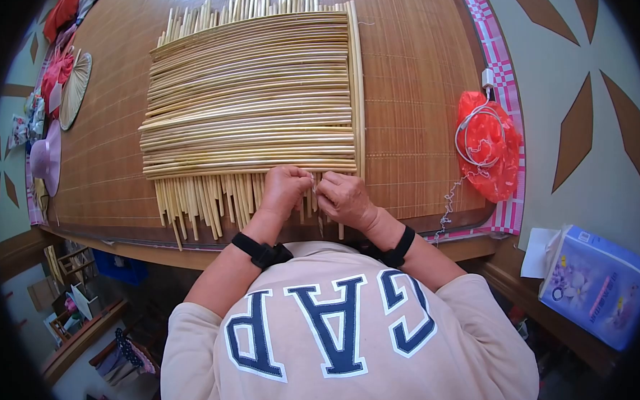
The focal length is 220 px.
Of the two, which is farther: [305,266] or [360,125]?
[360,125]

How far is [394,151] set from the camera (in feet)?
1.392

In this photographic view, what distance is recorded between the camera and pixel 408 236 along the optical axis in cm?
35.5

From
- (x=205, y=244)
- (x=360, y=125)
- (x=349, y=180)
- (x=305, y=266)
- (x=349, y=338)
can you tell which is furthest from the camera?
(x=205, y=244)

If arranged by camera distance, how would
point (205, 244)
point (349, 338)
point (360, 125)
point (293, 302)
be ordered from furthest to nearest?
point (205, 244) → point (360, 125) → point (293, 302) → point (349, 338)

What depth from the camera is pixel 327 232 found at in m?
0.441

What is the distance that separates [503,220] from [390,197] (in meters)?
0.350

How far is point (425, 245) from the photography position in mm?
347

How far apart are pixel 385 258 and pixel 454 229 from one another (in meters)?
0.223

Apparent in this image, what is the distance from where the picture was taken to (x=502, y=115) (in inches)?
14.17

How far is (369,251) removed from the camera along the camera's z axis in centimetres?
43.2

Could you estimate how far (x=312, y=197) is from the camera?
0.424m

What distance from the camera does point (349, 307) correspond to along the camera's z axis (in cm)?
20.0

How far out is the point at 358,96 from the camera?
1.285ft

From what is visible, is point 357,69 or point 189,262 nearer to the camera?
point 357,69

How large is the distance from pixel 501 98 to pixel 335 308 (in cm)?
61.6

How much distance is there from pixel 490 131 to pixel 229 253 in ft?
1.903

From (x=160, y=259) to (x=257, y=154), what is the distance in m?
0.401

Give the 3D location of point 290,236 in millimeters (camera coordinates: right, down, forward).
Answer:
(-60, 75, 448)

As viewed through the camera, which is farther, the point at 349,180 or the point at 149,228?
the point at 149,228

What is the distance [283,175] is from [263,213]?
2.83 inches

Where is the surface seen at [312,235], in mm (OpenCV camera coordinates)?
(-15, 72, 448)

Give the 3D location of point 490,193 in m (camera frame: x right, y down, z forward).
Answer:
(0.382, -0.011, 0.385)
